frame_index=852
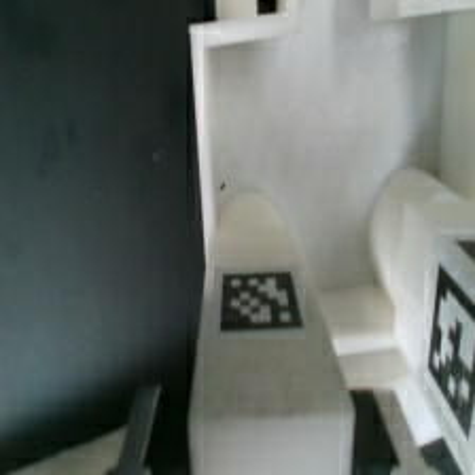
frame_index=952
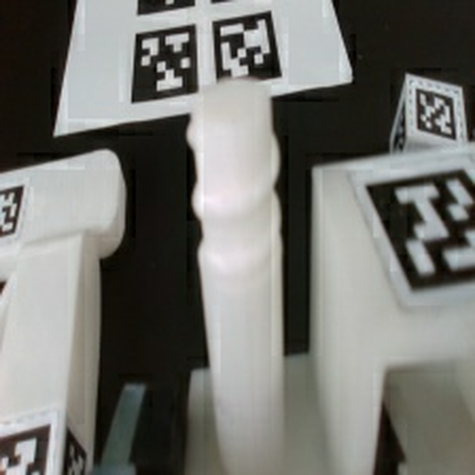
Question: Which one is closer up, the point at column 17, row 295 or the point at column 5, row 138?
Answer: The point at column 17, row 295.

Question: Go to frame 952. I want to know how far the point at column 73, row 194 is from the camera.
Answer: ~7.3 inches.

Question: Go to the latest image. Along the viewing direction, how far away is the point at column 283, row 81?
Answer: ~9.6 inches.

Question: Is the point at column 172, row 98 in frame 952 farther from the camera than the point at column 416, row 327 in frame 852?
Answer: Yep.

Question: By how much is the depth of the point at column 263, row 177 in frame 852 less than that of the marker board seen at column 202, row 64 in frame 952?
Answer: 4.4 inches.

